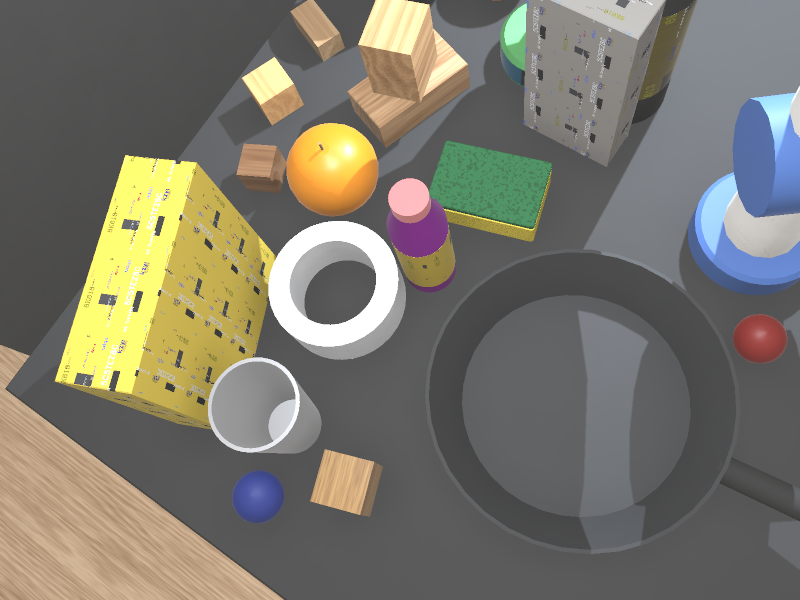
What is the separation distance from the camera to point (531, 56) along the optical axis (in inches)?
23.70

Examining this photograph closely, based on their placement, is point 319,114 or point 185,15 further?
point 185,15

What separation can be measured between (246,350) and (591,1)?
1.293 ft

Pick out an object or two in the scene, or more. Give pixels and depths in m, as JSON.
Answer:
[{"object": "ball", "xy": [760, 338], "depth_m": 0.579}]

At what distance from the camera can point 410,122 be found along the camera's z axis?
0.712 m

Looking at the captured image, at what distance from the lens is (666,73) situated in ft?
2.068

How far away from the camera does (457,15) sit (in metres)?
0.757

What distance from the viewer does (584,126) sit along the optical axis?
25.38 inches

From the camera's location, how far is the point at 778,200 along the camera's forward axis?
1.569 ft

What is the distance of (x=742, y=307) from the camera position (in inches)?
24.65

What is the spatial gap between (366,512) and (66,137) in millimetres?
605

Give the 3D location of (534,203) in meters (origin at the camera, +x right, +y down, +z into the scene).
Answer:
(0.117, -0.084, 0.644)

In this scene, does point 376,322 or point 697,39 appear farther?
point 697,39

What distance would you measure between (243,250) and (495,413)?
252 millimetres

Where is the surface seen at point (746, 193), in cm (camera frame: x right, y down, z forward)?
(24.2, -7.4, 51.9)

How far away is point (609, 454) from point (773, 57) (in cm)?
40.4

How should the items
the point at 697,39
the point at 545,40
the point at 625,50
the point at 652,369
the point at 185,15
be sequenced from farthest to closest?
1. the point at 185,15
2. the point at 697,39
3. the point at 652,369
4. the point at 545,40
5. the point at 625,50

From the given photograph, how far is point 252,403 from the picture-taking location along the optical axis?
0.616 metres
